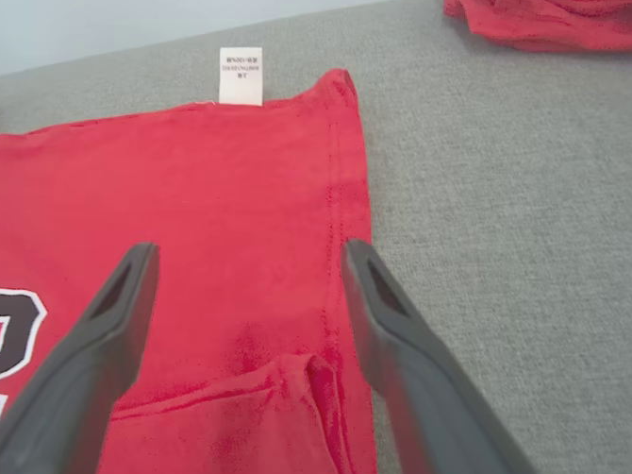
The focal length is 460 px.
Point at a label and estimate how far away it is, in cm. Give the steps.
Position in the image: (241, 83)
Endpoints: (241, 47), (241, 104)
Size in the image = 104 − 47 = 57 px
Physical size ≈ 3.2 cm
Depth = focal length × physical size / size in the image = 460 × 3.2 / 57 = 25.8 cm
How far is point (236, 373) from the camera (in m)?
0.172
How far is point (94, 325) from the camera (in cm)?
8.3
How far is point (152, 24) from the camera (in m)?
0.577
